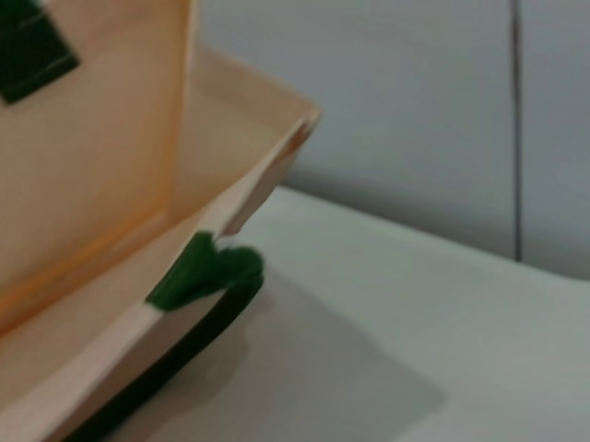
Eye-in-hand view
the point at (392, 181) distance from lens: 0.505 metres
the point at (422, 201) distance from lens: 0.491 metres
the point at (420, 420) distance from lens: 0.319 metres
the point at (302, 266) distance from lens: 0.459 metres
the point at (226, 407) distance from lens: 0.347 metres
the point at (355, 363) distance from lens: 0.360 metres
